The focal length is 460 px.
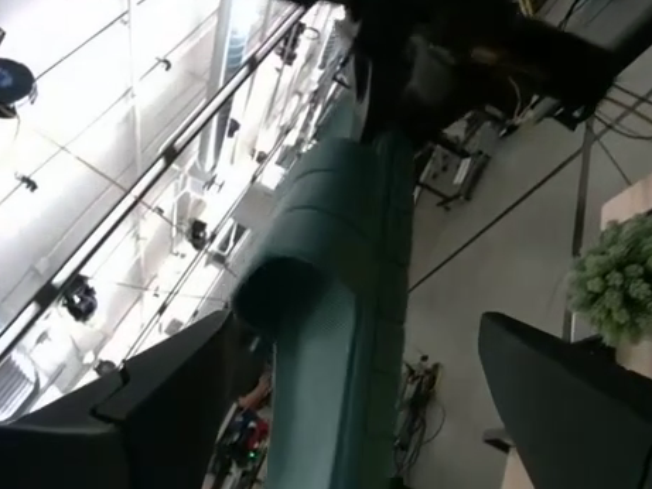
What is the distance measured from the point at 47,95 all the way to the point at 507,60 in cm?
332.2

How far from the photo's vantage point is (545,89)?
0.736 feet

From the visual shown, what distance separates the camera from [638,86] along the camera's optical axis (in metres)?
2.72

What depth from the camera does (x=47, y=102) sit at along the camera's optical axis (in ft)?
9.45

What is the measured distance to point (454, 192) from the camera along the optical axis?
459.5 centimetres

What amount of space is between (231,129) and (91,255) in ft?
8.62

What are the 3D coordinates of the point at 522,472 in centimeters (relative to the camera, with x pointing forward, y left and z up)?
(45.5, -19.6, -22.8)

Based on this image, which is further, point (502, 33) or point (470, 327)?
point (470, 327)

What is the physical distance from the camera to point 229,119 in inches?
194.19

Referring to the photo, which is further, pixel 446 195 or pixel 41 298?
pixel 446 195

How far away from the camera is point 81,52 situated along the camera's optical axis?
115.43 inches

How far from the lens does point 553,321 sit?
2.29 meters

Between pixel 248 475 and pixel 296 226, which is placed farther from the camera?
pixel 248 475

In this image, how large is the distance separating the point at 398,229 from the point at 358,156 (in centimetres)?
4.3

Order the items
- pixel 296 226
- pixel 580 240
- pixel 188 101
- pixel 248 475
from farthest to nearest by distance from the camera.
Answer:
1. pixel 188 101
2. pixel 248 475
3. pixel 580 240
4. pixel 296 226

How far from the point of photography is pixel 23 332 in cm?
239.9

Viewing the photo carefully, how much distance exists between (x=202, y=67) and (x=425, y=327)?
3251 mm

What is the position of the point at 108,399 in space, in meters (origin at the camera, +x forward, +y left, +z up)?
(0.063, 0.031, -0.022)

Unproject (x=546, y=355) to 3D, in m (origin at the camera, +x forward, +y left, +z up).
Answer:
(0.081, -0.039, -0.020)

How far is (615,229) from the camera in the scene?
0.55 m

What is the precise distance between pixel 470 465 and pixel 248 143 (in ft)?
12.66

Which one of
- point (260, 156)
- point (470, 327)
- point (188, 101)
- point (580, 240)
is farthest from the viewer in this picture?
point (260, 156)

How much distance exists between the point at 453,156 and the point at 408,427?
3122 mm
